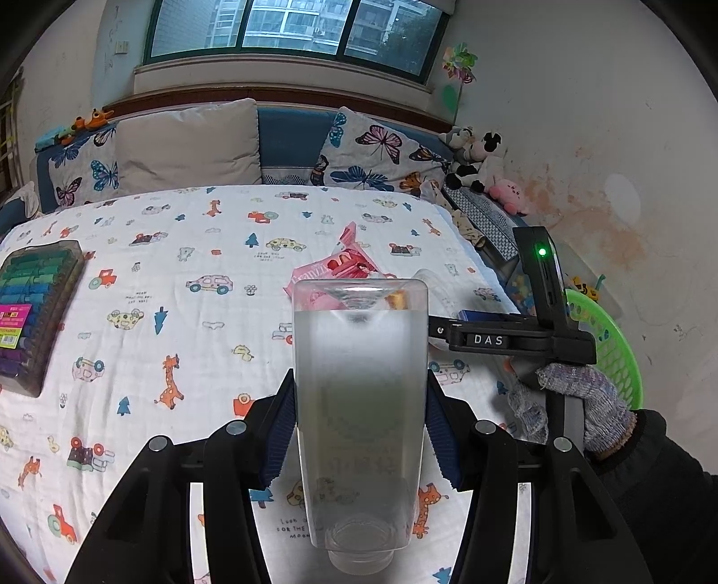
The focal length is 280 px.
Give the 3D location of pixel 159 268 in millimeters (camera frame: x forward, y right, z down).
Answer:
(265, -237, -44)

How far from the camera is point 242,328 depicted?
247mm

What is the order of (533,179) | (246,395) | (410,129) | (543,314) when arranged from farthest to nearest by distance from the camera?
1. (410,129)
2. (533,179)
3. (246,395)
4. (543,314)

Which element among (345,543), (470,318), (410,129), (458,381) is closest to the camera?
(345,543)

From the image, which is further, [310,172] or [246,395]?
[310,172]

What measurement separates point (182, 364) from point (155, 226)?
244 mm

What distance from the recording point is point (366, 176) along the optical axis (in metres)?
1.051

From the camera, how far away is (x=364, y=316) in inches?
4.01

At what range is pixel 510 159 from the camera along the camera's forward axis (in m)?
1.102

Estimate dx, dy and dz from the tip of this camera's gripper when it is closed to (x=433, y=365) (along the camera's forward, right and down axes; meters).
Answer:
(0.143, 0.078, 0.026)

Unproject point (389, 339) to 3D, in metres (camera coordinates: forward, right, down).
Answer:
(0.101, 0.011, 0.013)

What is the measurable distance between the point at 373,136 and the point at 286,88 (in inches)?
21.96

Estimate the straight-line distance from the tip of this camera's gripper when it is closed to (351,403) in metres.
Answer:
0.032

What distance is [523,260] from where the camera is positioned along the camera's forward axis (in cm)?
18.6

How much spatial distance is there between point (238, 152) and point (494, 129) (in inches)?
50.30

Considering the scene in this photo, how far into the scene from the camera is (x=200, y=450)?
0.068 meters

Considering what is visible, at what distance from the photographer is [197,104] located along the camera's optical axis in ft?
2.960

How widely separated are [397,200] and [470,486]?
0.545 m

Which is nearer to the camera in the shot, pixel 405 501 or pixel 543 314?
pixel 405 501

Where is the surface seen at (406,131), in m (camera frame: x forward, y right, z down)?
(1.134, 0.235, -0.841)

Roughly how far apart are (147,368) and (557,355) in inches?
13.28

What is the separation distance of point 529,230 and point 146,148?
1.146 m

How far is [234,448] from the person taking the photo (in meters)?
0.066

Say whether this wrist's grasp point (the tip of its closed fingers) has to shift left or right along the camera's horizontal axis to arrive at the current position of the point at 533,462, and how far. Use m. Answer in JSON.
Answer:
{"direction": "right", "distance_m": 0.053}

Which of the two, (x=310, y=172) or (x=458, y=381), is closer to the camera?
(x=458, y=381)

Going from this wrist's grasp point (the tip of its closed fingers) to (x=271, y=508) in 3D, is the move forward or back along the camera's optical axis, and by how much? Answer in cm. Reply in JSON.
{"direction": "forward", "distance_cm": 1.9}

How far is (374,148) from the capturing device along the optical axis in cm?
101.7
